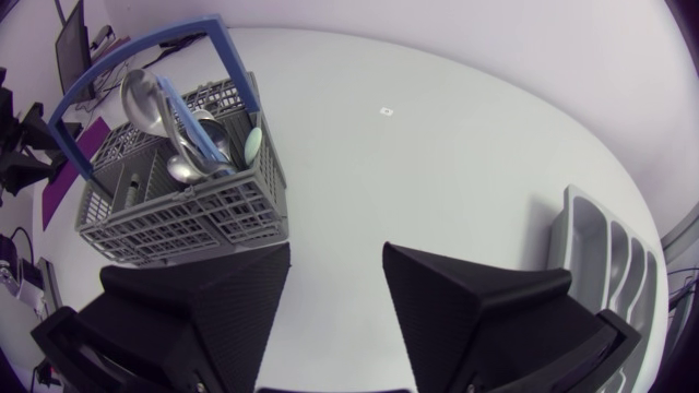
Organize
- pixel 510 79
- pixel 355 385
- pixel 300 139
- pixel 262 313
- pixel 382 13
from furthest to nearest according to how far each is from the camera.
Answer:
pixel 382 13
pixel 510 79
pixel 300 139
pixel 355 385
pixel 262 313

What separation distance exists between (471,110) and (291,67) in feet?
1.185

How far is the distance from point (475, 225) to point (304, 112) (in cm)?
29.1

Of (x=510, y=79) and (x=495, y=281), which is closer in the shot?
(x=495, y=281)

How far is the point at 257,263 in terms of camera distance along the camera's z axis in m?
0.078

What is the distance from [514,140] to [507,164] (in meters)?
0.066

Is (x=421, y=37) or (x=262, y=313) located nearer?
(x=262, y=313)

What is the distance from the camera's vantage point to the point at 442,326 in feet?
0.199

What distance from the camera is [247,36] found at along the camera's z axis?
634 mm

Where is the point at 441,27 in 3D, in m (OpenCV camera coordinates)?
(0.229, -0.350, 0.442)

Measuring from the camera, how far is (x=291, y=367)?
0.178 metres

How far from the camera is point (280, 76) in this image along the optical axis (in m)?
0.450

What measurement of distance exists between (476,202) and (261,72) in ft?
1.526

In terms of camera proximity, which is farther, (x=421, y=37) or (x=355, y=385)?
(x=421, y=37)

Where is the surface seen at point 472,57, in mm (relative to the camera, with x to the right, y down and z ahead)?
(303, -290, 455)

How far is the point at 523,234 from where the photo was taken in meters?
0.236

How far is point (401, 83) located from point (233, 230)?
1.209ft

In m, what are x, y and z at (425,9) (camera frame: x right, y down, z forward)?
(0.190, -0.388, 0.427)

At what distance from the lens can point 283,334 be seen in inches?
7.78

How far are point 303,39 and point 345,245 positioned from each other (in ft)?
1.795

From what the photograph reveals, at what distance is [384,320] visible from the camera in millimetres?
202

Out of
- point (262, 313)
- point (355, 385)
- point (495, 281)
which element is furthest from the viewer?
point (355, 385)

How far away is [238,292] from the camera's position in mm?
63
